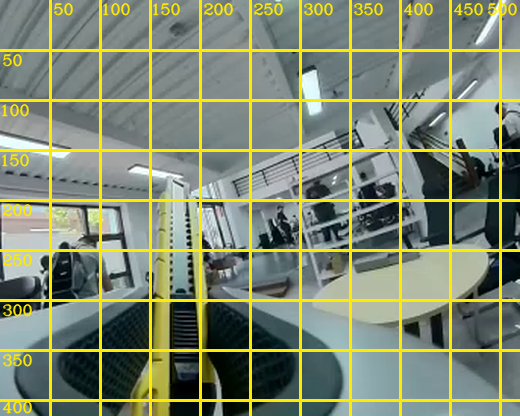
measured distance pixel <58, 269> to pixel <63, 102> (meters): 1.6
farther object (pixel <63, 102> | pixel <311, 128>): pixel <311, 128>
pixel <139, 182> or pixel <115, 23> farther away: pixel <139, 182>
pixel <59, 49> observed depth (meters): 1.0
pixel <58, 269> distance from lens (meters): 1.2
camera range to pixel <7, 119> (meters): 1.2
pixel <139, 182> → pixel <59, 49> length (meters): 3.7
